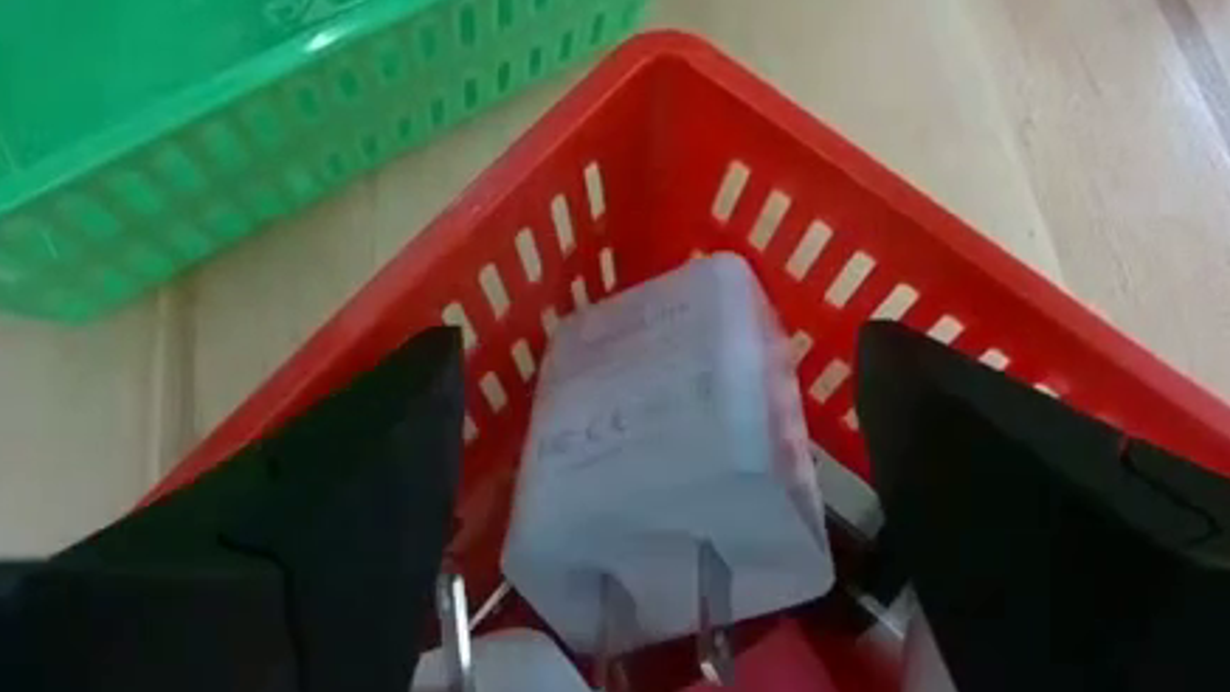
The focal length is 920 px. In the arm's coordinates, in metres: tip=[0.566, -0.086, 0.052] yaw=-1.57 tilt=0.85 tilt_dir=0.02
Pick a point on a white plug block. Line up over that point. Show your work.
White plug block: at (668, 434)
Where the gripper would land: (684, 406)
Offset right in the picture ≈ -0.002 m
Offset up in the picture ≈ -0.004 m
Picture right, in the arm's axes = (cos(yaw), sin(yaw)) = (cos(-1.57), sin(-1.57)) = (0.001, -1.000)
Picture up, in the arm's axes = (-sin(yaw), cos(yaw)) = (1.000, 0.001)
Move = offset right × picture right + offset up × picture up = -0.002 × (0.001, -1.000) + (-0.004) × (1.000, 0.001) = (-0.004, 0.002) m
Goal = tip + move = (0.566, -0.086) + (-0.004, 0.002) = (0.562, -0.084) m
Distance to move = √((-0.004)² + 0.002²) = 0.004 m
Lined up already (within 0.02 m)? 0.004 < 0.02, so yes
